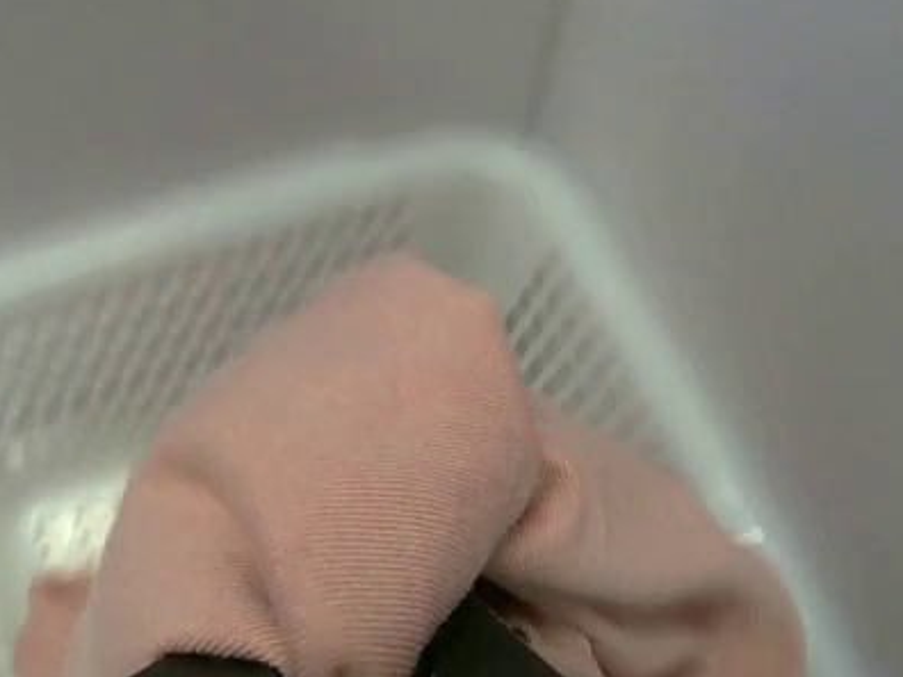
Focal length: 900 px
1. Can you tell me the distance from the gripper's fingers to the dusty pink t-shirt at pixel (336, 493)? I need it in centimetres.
Approx. 5.4 centimeters
